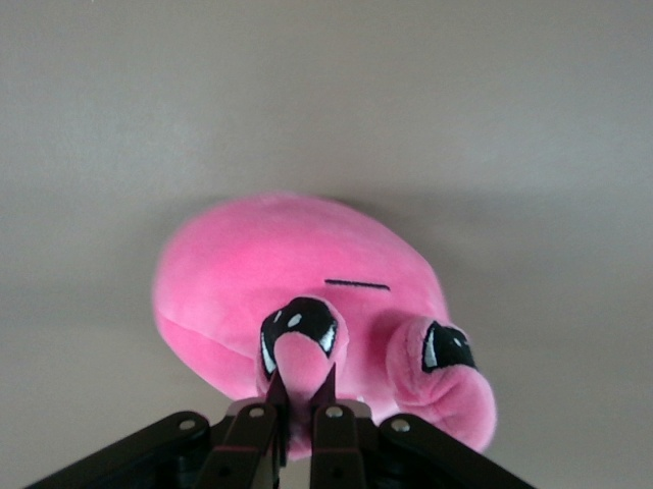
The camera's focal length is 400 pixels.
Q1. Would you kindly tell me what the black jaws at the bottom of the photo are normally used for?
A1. They are normally used for gripping and picking up objects.

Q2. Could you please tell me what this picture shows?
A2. The picture shows a pink plush toy with large cartoon eyes, held by a black gripper against a plain grey background.

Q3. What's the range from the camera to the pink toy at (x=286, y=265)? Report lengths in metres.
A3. 0.237 m

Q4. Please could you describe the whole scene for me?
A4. A soft, rounded pink toy with black and white eyes on two bulging parts sits in front of a plain grey surface. Black gripper jaws reach in from the bottom edge and are closed around one of the bulging parts. Nothing else stands out in the view.

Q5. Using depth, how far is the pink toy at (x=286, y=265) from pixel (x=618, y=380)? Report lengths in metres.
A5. 0.374 m

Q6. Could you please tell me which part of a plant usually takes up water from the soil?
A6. The roots usually take up water from the soil.

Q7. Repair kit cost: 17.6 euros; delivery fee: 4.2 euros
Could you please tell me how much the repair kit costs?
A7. The repair kit costs 17.6 euros.

